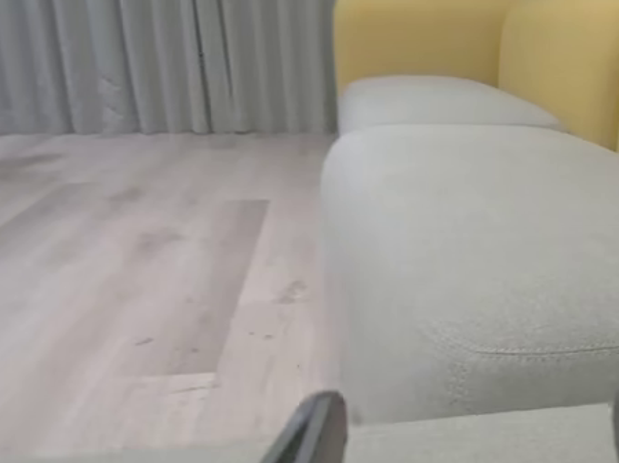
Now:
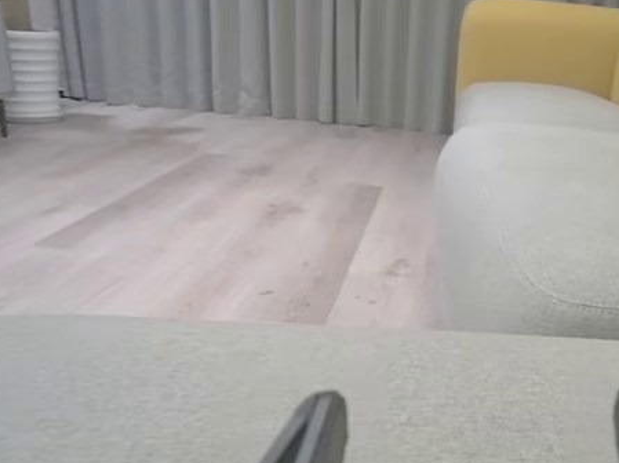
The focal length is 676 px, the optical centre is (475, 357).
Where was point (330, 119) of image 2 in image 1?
[205, 129]
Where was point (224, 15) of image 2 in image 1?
[72, 28]
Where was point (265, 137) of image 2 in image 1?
[133, 157]
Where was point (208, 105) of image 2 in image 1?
[68, 126]
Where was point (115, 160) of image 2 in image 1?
out of view
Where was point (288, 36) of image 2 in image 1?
[148, 44]
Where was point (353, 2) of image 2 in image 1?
[214, 2]
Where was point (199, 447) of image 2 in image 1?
out of view
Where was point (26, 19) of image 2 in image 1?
out of view
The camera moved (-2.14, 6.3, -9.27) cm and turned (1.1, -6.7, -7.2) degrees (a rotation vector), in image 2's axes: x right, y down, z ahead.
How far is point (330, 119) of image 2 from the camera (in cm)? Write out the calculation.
In image 1: (205, 129)
Lens distortion: small
Corrected for the turn = (205, 129) rotated by (-1.1, 6.7, 7.2) degrees = (322, 125)
Parallax in x = 322 - 330 = -8 px, too small to triangulate
Estimated depth ~ 349.9 cm
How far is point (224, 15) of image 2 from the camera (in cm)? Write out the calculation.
In image 1: (72, 28)
Lens distortion: too large to triangulate
Estimated depth ~ 327.2 cm
